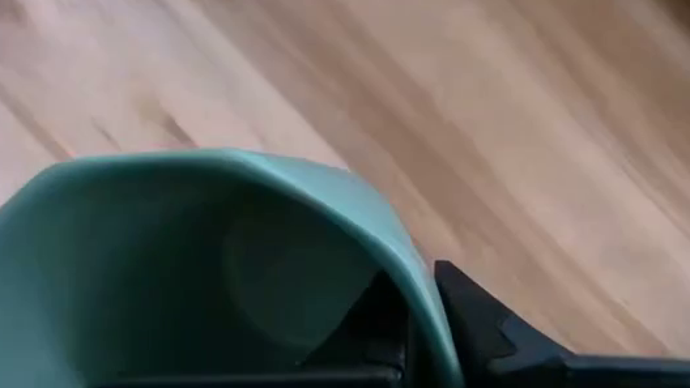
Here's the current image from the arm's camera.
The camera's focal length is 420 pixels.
| the spot at (535, 183) distance to camera | 19.8 cm |
| the pale green mug at (199, 288) distance to camera | 13.7 cm |
| the spot at (199, 13) distance to camera | 20.5 cm |
| the spot at (688, 105) distance to camera | 20.5 cm |
| the spot at (403, 335) distance to camera | 6.7 cm |
| the spot at (124, 88) distance to camera | 20.0 cm |
